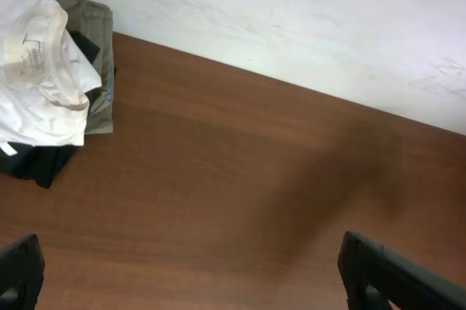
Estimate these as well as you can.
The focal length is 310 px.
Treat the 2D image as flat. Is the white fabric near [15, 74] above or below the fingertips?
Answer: above
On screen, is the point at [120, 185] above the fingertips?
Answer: yes
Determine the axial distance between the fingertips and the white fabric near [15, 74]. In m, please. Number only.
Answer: 0.343
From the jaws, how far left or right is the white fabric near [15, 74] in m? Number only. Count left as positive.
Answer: 0.245
